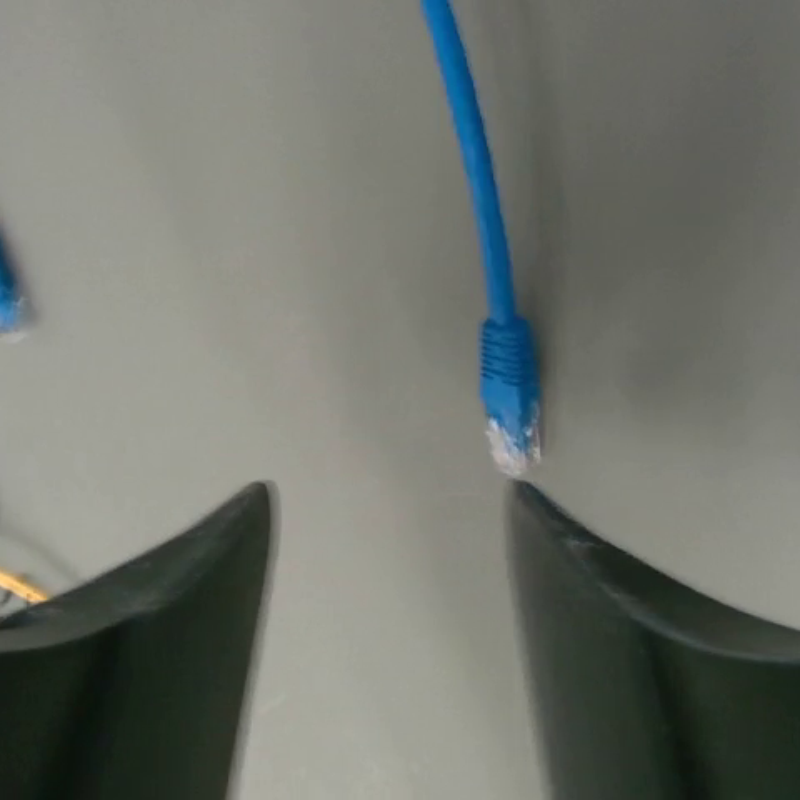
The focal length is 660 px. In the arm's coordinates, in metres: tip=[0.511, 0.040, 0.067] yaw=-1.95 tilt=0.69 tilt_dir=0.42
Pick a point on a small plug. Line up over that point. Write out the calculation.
Small plug: pixel (509, 359)
Where the gripper would land: (475, 420)
Gap right in the image ≈ 0.013 m
Gap up in the image ≈ 0.024 m
Image right, in the arm's axes = (cos(yaw), sin(yaw)) = (cos(-1.95), sin(-1.95)) = (-0.370, -0.929)
Image up, in the arm's axes = (-sin(yaw), cos(yaw)) = (0.929, -0.370)
Move = gap right · image right + gap up · image up = 0.013 · (-0.370, -0.929) + 0.024 · (0.929, -0.370) = (0.017, -0.021) m
Target = tip + move = (0.511, 0.040) + (0.017, -0.021) = (0.528, 0.019) m
Distance to move = √(0.017² + (-0.021)²) = 0.027 m
Lined up to begin with (within 0.02 m)? 0.027 ≥ 0.02, so no
